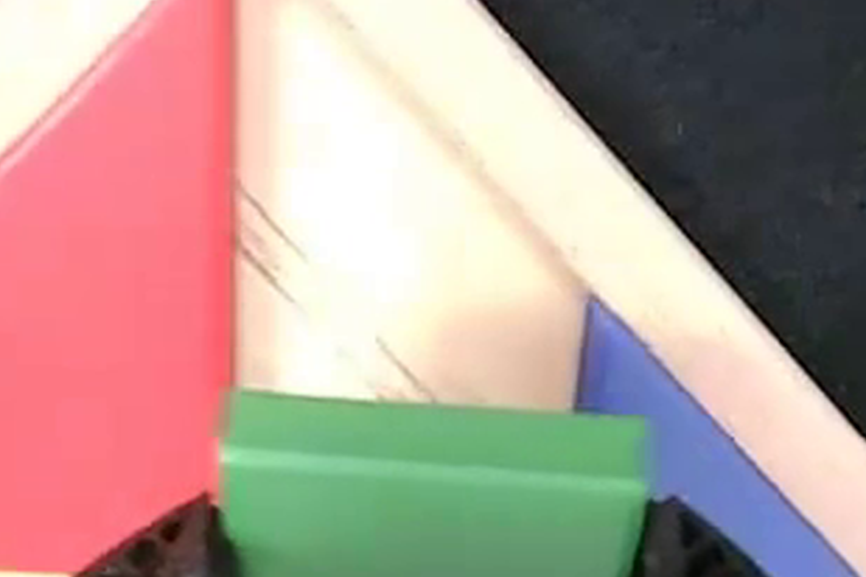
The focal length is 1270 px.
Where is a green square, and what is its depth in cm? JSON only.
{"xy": [435, 553], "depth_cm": 12.0}
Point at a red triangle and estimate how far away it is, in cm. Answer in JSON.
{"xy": [12, 404], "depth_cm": 13.9}
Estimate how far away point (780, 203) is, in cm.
13.3
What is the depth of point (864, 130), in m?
0.13
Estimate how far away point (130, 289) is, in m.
0.13
